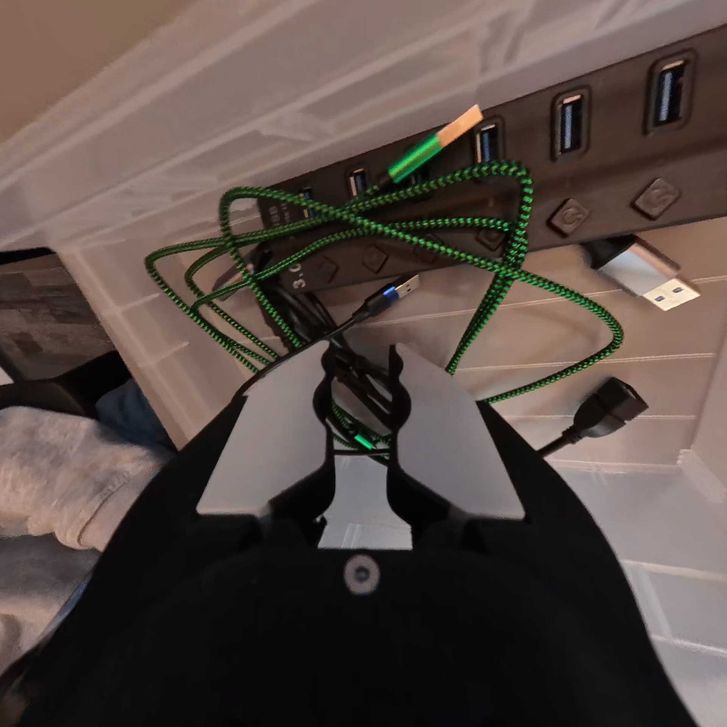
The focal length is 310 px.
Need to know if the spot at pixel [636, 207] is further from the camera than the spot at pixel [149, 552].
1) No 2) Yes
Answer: 2) Yes
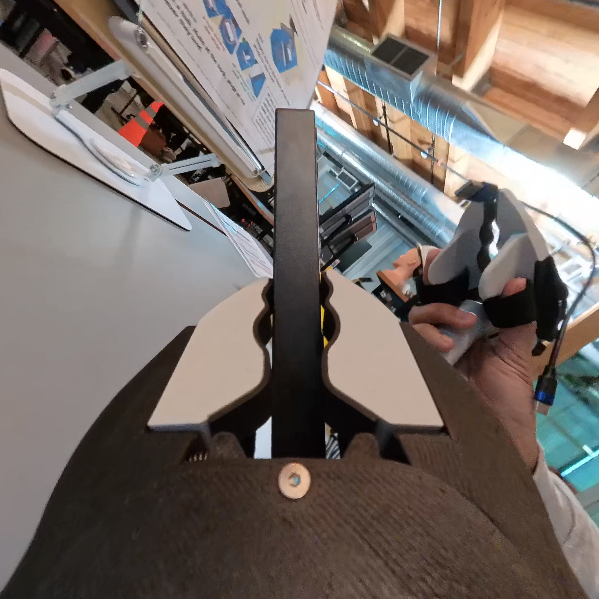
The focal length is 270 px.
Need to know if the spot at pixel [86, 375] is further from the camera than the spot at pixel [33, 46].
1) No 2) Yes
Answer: 1) No
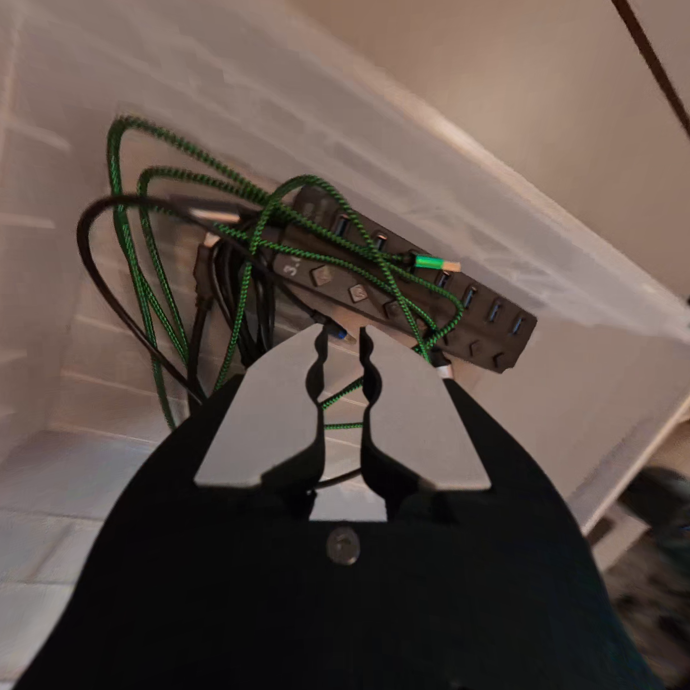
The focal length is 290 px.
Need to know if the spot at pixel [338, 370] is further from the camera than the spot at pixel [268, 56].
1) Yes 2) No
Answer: 1) Yes
